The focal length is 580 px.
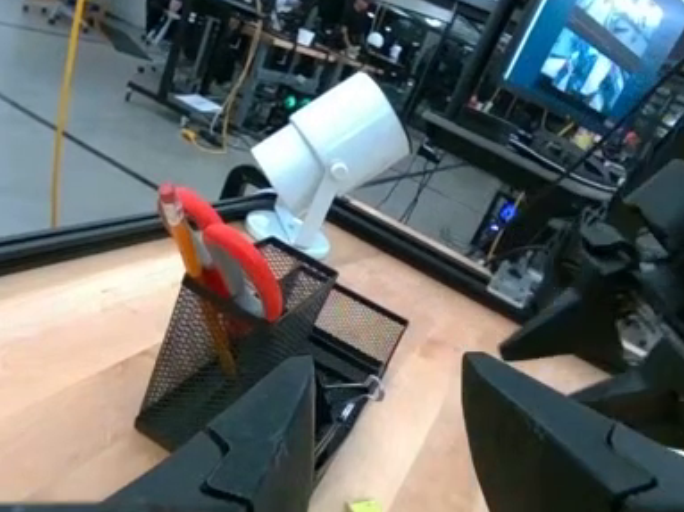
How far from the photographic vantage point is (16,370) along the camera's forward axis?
0.312 m

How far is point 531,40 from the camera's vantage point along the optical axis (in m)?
1.228

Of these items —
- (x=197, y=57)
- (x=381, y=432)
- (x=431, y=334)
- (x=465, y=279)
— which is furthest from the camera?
(x=197, y=57)

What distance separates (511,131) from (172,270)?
3.531ft

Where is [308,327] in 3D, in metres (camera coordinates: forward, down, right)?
(0.341, 0.042, -0.020)

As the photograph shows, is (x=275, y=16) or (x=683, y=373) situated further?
(x=275, y=16)

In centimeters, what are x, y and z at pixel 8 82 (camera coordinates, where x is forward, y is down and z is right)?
(324.2, -98.3, -189.7)

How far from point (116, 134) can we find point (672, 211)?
3372 mm

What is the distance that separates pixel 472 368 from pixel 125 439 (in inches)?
10.00

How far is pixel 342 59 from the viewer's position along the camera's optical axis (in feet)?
13.370

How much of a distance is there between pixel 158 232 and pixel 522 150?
98.6 cm

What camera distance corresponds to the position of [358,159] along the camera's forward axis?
595 millimetres

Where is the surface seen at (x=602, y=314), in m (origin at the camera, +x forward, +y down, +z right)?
(0.336, 0.034, 0.151)

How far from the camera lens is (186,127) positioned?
368.8 centimetres

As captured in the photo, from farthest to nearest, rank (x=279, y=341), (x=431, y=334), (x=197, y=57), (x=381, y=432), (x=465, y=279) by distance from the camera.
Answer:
(x=197, y=57) → (x=465, y=279) → (x=431, y=334) → (x=381, y=432) → (x=279, y=341)

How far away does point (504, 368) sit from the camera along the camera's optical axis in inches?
3.78

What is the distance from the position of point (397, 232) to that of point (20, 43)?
4316 mm

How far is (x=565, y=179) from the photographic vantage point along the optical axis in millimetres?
1143

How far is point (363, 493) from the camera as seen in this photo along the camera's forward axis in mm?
337

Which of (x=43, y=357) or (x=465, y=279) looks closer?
(x=43, y=357)

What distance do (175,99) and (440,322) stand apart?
3.449 m

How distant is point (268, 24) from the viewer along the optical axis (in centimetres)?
363.9

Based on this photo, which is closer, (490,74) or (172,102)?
(490,74)
